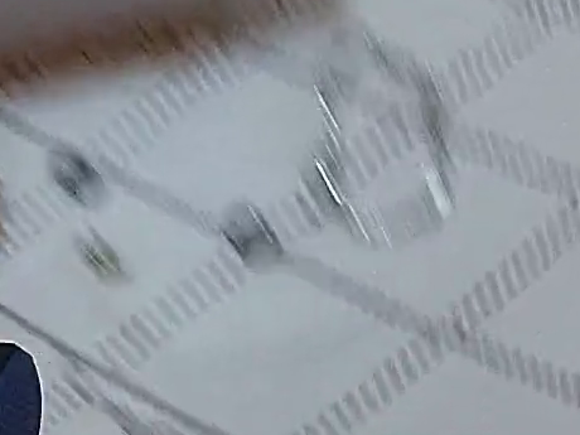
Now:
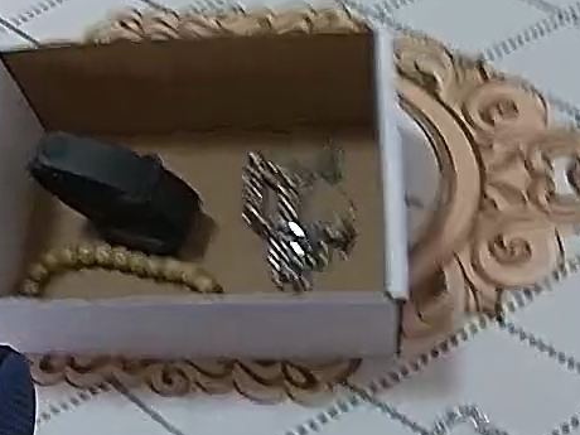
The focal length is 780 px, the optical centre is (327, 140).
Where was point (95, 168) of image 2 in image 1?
out of view
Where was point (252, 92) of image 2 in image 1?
out of view
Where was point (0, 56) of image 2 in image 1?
out of view
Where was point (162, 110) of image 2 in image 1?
out of view
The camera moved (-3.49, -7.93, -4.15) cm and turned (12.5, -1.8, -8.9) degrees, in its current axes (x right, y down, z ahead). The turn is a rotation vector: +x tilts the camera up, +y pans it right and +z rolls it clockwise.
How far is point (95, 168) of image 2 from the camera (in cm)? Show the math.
In image 1: out of view, so can't triangulate
Depth by eye ≈ 31.0 cm
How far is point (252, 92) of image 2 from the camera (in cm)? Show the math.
In image 1: out of view, so can't triangulate
Depth by eye ≈ 35.1 cm
